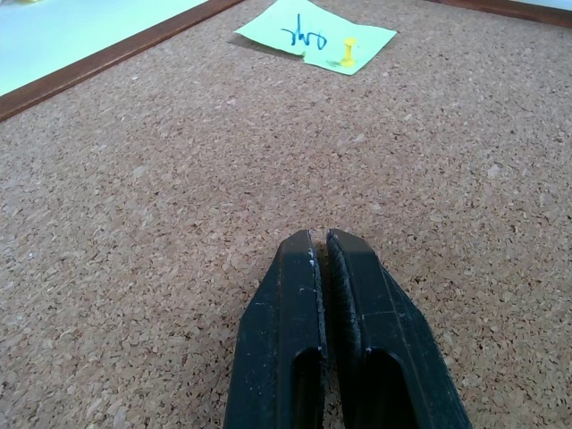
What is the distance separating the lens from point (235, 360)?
0.063m

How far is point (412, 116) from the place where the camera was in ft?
0.494

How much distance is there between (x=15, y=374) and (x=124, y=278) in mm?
34

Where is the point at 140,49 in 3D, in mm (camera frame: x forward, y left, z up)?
(202, 83, 97)

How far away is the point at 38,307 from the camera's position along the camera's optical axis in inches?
3.99

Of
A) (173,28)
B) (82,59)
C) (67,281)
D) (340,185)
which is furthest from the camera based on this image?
(173,28)

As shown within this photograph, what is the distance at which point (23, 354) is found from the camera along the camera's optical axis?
93 mm

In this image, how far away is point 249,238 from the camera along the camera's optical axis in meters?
0.113

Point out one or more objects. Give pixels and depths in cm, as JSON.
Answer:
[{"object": "yellow pushpin", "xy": [349, 53], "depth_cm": 18.2}]

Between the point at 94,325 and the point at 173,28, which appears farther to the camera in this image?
the point at 173,28

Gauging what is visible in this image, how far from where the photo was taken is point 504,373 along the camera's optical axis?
8.5cm

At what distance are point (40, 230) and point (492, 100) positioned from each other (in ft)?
0.617

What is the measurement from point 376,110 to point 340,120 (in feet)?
0.058

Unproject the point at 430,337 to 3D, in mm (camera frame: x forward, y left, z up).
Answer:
(65, -27, -22)

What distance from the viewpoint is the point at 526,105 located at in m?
0.153

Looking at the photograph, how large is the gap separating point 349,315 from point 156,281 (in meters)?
0.061

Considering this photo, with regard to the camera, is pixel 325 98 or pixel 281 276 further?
pixel 325 98

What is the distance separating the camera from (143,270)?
0.107 m
